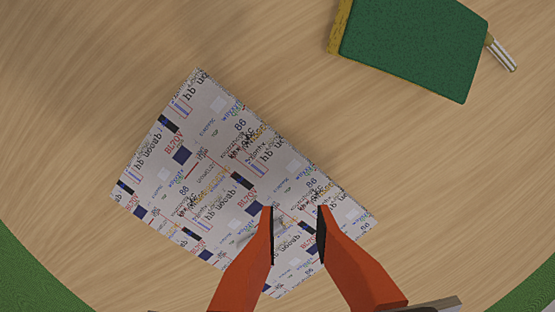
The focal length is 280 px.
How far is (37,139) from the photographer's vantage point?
18.2 cm

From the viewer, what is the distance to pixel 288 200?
0.681 ft

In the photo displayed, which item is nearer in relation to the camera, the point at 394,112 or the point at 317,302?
the point at 394,112

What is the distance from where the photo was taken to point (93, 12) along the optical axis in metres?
0.15

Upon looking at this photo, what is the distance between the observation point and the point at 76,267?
0.24 meters

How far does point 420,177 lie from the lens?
0.720 ft

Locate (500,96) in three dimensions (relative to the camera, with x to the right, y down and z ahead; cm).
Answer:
(20.5, -5.5, 19.3)

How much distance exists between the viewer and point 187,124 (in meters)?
0.18

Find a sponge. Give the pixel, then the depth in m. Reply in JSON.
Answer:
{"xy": [413, 42], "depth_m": 0.139}

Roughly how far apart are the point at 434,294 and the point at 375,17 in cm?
34.6

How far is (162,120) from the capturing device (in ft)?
0.58

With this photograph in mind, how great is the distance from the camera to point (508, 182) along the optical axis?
0.23 m

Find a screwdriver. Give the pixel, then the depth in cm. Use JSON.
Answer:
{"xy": [499, 53], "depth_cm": 16.6}

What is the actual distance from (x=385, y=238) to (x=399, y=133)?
106mm

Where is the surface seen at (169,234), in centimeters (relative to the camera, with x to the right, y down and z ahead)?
(-9.1, 6.6, 21.5)

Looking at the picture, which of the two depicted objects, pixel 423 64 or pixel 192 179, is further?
pixel 192 179

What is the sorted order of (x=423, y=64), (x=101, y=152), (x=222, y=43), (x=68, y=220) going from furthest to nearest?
(x=68, y=220) > (x=101, y=152) > (x=222, y=43) > (x=423, y=64)

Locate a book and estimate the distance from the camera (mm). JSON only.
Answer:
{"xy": [229, 182], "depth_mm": 198}

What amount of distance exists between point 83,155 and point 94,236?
0.291 feet

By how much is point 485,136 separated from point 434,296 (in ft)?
0.75
